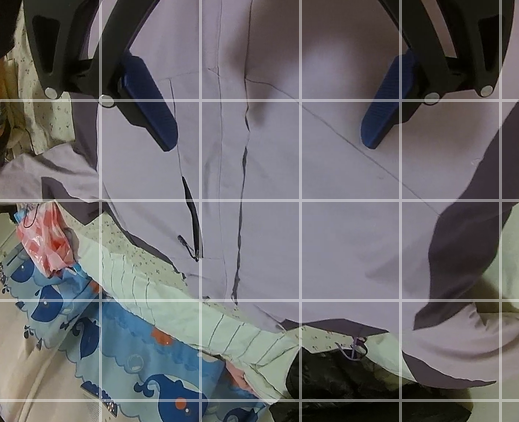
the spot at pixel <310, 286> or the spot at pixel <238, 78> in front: the spot at pixel <238, 78>
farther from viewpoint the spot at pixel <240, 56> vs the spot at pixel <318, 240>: the spot at pixel <318, 240>
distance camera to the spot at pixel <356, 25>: 3.6 in
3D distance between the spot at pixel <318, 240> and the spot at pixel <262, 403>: 38.2 in
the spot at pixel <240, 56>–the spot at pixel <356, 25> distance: 3.3 in
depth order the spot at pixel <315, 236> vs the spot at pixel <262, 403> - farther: the spot at pixel <262, 403>
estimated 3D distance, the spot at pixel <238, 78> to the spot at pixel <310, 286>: 9.6 in
